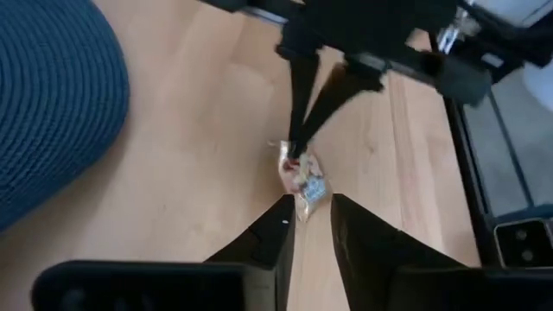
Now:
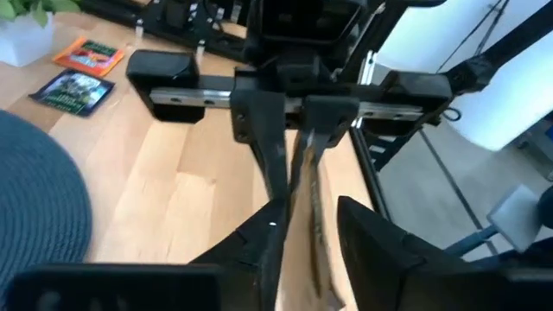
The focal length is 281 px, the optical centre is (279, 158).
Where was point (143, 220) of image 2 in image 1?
[189, 110]
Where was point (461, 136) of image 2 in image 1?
[534, 100]
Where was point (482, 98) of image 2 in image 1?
out of view
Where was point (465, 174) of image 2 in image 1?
[527, 144]
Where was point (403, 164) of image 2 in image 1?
hidden
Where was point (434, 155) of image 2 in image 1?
[495, 118]
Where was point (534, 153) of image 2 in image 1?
out of view
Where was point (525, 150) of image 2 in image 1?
out of view
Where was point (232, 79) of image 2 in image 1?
moved
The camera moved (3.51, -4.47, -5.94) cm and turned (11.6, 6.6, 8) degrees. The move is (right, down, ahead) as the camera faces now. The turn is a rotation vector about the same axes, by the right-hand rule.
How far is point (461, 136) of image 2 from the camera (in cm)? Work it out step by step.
Same point in image 1: (534, 100)
Lens distortion: small
Without the rotation = (534, 100) rotated by (-11.6, -6.6, -8) degrees = (469, 131)
Disparity in x = 469 − 461 = 8 px, too small to triangulate
Depth by eye ≈ 288.5 cm
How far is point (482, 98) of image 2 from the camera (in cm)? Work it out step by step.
Same point in image 1: out of view, so can't triangulate
Depth by eye ≈ 263.3 cm
